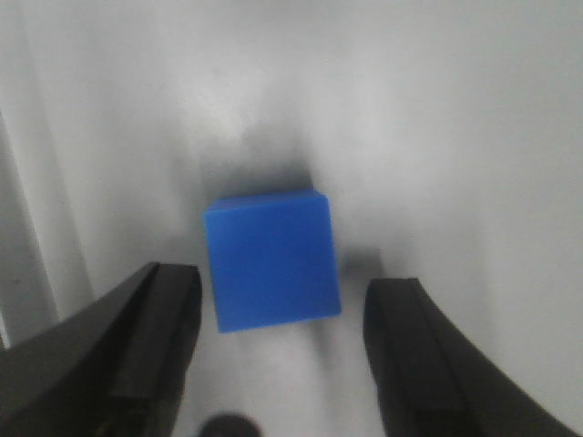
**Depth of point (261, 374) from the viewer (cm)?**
17.6 cm.

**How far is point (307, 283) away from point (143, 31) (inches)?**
4.0 in.

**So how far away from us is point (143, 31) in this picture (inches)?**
6.1 in.

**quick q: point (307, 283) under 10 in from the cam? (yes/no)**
Yes.

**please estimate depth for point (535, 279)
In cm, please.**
17.9 cm.

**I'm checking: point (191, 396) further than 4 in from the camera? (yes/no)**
Yes.

